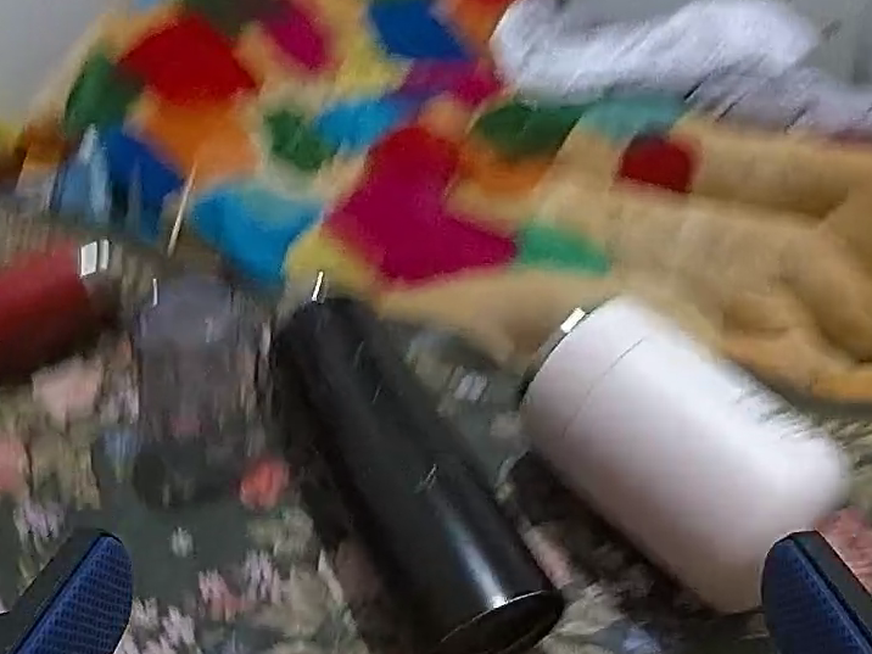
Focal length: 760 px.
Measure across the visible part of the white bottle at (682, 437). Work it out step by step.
Actual size ~ 8.2 cm
Endpoints: (611, 525), (737, 370)
Size in pixels = sqrt((737 - 611)**2 + (525 - 370)**2) = 200 px
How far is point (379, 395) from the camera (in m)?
0.313
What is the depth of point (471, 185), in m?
0.718
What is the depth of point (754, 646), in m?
0.281
